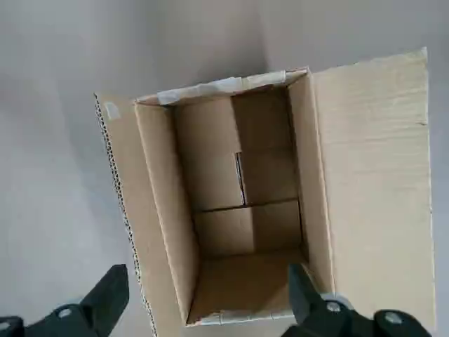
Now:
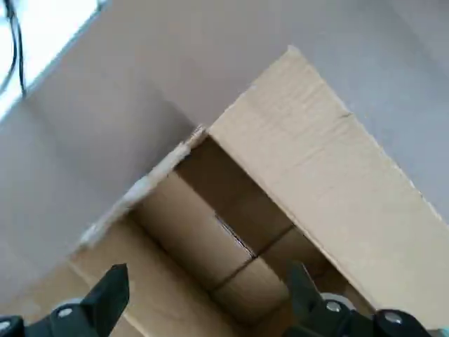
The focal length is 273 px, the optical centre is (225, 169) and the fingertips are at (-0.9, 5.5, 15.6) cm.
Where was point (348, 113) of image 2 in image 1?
[425, 123]
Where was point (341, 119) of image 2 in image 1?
[416, 124]
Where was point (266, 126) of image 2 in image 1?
[361, 97]
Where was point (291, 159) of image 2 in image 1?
[359, 134]
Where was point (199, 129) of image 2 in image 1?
[303, 69]
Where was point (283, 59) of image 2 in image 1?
[411, 55]
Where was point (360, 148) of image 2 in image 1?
[414, 155]
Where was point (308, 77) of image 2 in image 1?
[418, 80]
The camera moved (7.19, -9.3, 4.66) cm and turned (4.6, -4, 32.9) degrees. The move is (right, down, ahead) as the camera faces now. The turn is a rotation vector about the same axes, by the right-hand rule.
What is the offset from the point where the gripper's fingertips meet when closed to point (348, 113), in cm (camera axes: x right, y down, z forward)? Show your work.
Match in image 1: (425, 123)
Lens distortion: small
Corrected for the turn = (425, 123) rotated by (-4.6, 4, -32.9) degrees = (395, 34)
Disparity in y = 34 − 113 = -79 px
Pixels from centre = 34 − 169 = -135 px
Depth = (focal length × move down − pixels from centre × move ahead) ÷ disparity = (273 × (-9.3) − (-135) × 4.66) ÷ (-79) = (-2538.9 − (-629.1)) ÷ (-79) = -1909.8 ÷ (-79) = 24.2 cm
Right of the camera = (x − centre x) × depth ÷ focal length = (348 − 225) × 24.2 ÷ 273 = 10.9 cm
Down from the camera = (y − centre y) × depth ÷ focal length = (113 − 169) × 24.2 ÷ 273 = -5.0 cm
Offset = (right, down, depth) − fingertips = (10.9, -5.0, 24.2) − (-0.9, 5.5, 15.6) = (11.8, -10.5, 8.6) cm
If I closed now, would that point be between the fingertips? no
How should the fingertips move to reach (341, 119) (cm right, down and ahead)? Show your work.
Match in image 1: (416, 124)
Lens distortion: small
Corrected for the turn = (416, 124) rotated by (-4.6, 4, -32.9) degrees = (388, 40)
Disparity in y = 40 − 119 = -79 px
Pixels from centre = 40 − 169 = -129 px
Depth = (focal length × move down − pixels from centre × move ahead) ÷ disparity = (273 × (-9.3) − (-129) × 4.66) ÷ (-79) = (-2538.9 − (-601.14)) ÷ (-79) = -1937.76 ÷ (-79) = 24.5 cm
Right of the camera = (x − centre x) × depth ÷ focal length = (341 − 225) × 24.5 ÷ 273 = 10.4 cm
Down from the camera = (y − centre y) × depth ÷ focal length = (119 − 169) × 24.5 ÷ 273 = -4.5 cm
Offset = (right, down, depth) − fingertips = (10.4, -4.5, 24.5) − (-0.9, 5.5, 15.6) = (11.3, -10.0, 8.9) cm
If I closed now, would that point be between the fingertips? no
